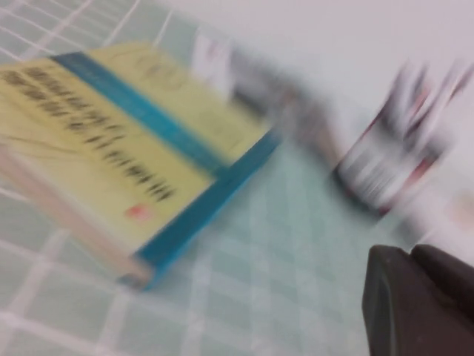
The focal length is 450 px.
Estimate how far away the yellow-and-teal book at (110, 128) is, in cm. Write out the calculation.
Real span ≈ 19.8 cm
Edges: (31, 60), (212, 217)
Span in the image = √((212 − 31)² + (217 − 60)²) = 240 px
Distance = focal length × real span ÷ span in the image = 450 × 19.8 ÷ 240 = 37.1 cm
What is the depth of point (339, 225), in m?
0.513
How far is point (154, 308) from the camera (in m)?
0.272
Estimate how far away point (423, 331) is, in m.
0.071
